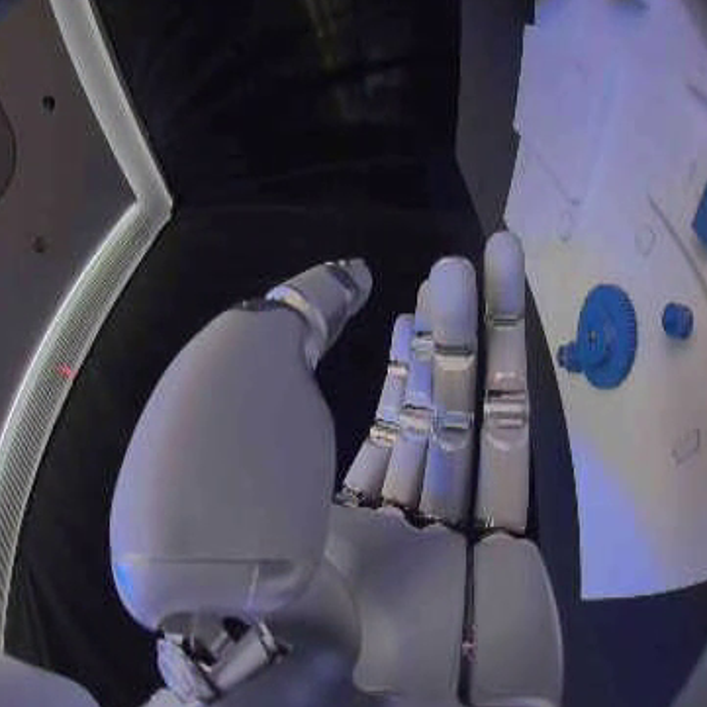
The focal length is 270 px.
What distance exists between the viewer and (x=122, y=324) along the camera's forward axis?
79.6 centimetres

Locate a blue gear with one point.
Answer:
(604, 333)

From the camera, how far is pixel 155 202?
1.066m

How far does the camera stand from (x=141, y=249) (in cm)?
100.2

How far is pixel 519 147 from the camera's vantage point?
0.278 metres

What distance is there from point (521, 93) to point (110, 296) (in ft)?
4.548

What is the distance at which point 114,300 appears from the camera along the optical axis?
0.854m

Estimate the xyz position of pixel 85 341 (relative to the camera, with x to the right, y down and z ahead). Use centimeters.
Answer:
(-104.7, -3.7, 71.7)

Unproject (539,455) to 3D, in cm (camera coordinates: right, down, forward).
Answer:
(22.0, 9.4, 26.6)

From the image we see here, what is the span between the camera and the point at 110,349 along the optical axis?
73.9cm

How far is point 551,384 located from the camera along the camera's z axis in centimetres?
25.1

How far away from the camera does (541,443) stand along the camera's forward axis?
0.865ft
